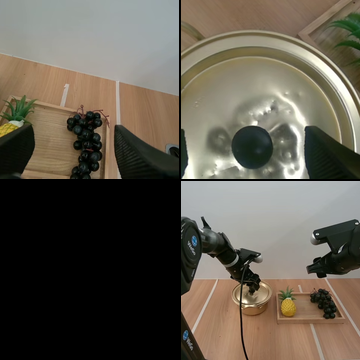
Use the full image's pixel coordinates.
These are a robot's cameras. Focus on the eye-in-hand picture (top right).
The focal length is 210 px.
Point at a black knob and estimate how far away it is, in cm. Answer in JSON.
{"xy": [251, 147], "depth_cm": 11.9}
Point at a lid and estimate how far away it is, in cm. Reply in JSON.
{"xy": [256, 97], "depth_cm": 15.2}
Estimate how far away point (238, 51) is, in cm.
15.6
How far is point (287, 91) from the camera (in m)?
0.156
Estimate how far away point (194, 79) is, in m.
0.152
